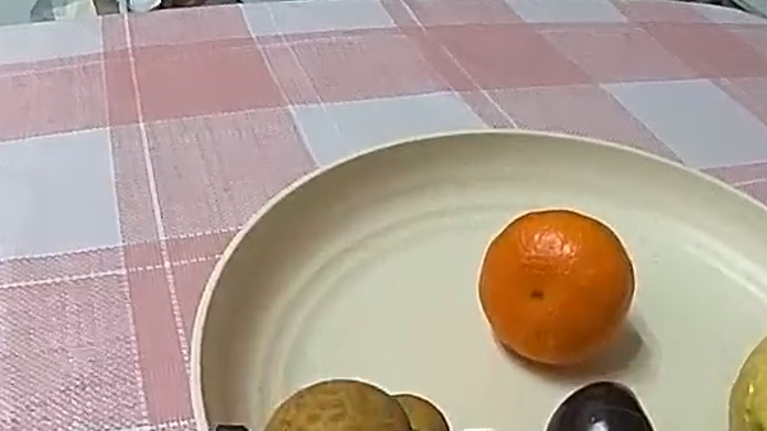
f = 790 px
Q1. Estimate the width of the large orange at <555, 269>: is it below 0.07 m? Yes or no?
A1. Yes

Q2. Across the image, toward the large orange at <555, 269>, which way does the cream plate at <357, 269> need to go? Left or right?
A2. Right

